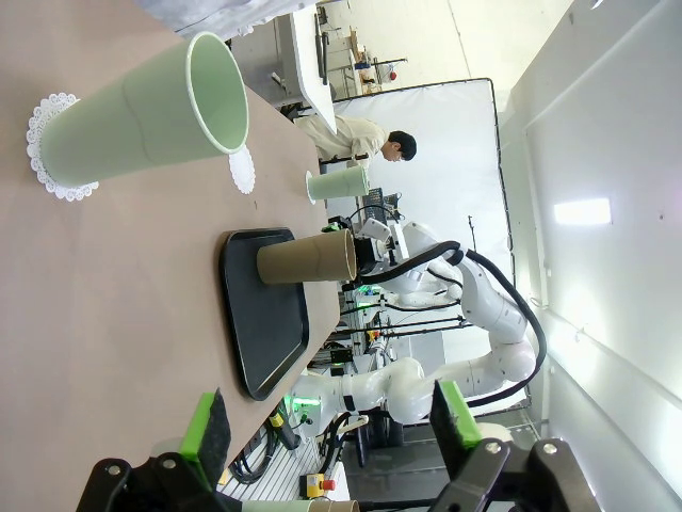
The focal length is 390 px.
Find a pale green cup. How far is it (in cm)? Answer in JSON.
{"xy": [176, 109], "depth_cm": 19.8}
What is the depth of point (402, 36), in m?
3.670
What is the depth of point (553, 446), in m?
0.090
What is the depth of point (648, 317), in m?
1.965
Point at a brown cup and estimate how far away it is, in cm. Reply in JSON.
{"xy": [323, 256], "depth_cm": 60.2}
